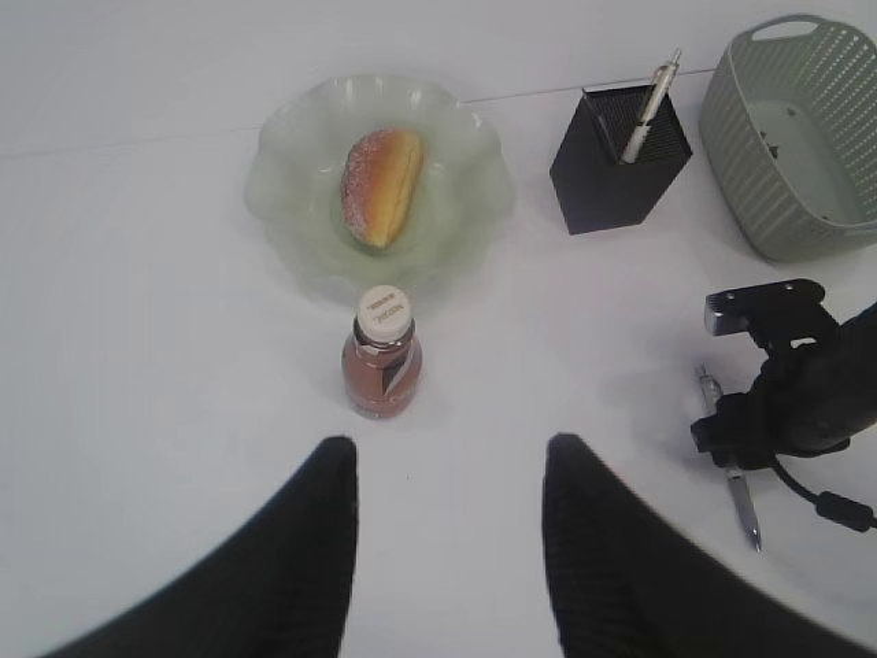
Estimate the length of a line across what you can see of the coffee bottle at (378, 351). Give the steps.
True size ≈ 5.2 cm
Opposite edges: (343, 351), (421, 351)
Size in pixels = 421 − 343 = 78 px
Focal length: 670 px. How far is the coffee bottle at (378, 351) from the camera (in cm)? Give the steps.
Distance = focal length × true size ÷ size in pixels = 670 × 5.2 ÷ 78 = 44.7 cm
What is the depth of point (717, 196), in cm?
64.4
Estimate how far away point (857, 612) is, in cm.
50.6
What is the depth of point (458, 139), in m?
0.604
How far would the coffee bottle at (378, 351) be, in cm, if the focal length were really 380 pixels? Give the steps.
Distance = focal length × true size ÷ size in pixels = 380 × 5.2 ÷ 78 = 25.3 cm
